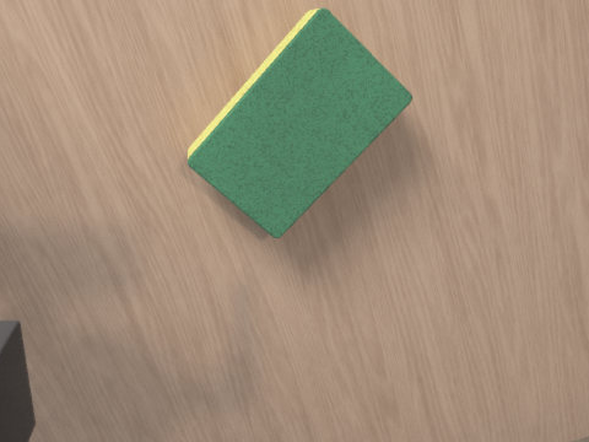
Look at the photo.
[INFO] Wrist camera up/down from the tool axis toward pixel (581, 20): up
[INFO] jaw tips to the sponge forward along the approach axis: 0.211 m
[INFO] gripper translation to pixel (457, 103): right: 0.128 m, then up: 0.003 m, then forward: 0.245 m
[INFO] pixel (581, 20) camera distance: 0.305 m
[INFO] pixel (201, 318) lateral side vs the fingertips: left
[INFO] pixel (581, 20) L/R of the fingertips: right
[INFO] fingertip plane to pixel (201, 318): 0.237 m
